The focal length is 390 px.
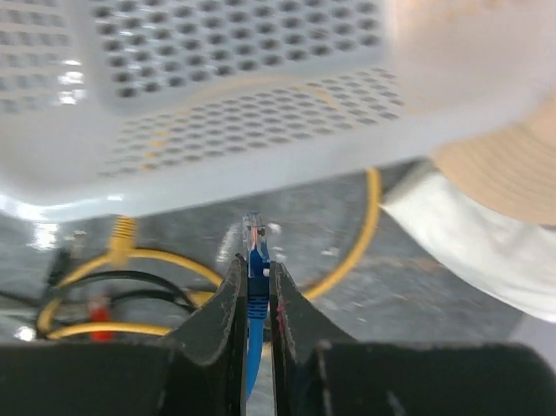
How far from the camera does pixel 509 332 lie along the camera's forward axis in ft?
1.11

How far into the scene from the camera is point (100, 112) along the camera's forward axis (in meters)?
0.24

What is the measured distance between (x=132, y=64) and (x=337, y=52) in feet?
0.43

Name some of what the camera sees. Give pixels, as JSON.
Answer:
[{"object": "blue plug", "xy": [257, 248]}]

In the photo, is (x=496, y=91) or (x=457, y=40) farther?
(x=457, y=40)

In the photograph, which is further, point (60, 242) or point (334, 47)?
point (60, 242)

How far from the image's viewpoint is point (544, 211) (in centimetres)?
25.0

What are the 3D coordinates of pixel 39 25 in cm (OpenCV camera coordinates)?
(-13.1, -10.1, 21.0)

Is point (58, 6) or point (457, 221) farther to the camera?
point (457, 221)

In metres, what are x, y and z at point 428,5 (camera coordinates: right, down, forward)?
(0.086, -0.115, 0.224)

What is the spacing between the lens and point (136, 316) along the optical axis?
0.990ft

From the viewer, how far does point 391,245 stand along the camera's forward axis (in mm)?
302

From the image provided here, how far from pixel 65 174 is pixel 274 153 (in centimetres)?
9.9

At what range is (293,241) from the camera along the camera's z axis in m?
0.29

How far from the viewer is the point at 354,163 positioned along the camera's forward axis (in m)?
0.17

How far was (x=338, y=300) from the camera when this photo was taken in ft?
1.03

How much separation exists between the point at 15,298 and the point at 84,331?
0.06 meters

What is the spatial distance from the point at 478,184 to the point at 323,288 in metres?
0.13
